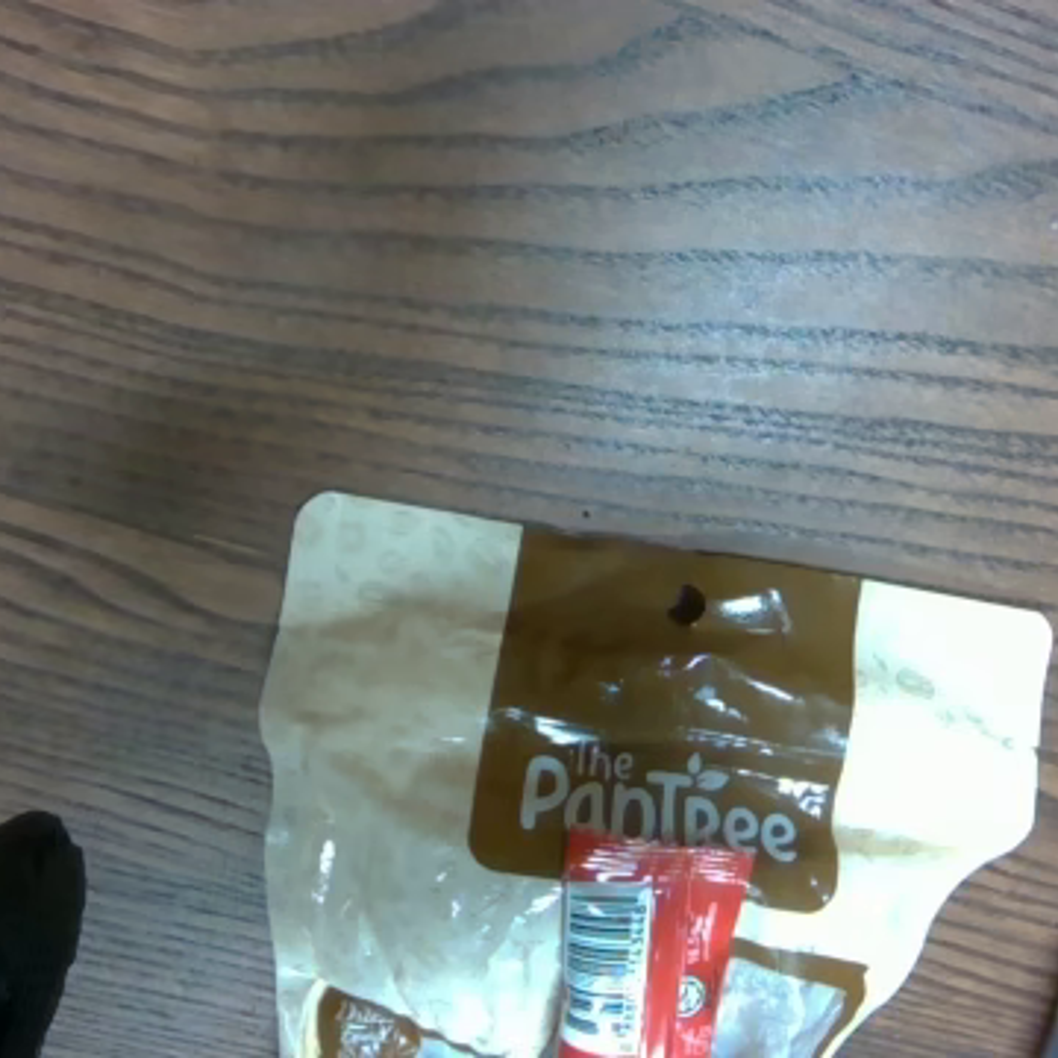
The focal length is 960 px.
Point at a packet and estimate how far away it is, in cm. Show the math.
Location: (533, 686)
Opposite edges: (274, 768), (962, 875)
Size in pixels = √((962 − 274)² + (875 − 768)²) = 696 px
Physical size ≈ 13.8 cm
Distance = focal length × physical size / size in pixels = 960 × 13.8 / 696 = 19.0 cm
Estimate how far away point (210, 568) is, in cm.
18.8
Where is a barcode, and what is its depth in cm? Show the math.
Location: (606, 909)
Opposite edges: (566, 969), (646, 970)
Size in pixels = √((646 − 566)² + (970 − 969)²) = 80 px
Physical size ≈ 1.4 cm
Distance = focal length × physical size / size in pixels = 960 × 1.4 / 80 = 16.8 cm
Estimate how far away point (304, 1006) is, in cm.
20.0
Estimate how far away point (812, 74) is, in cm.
17.6
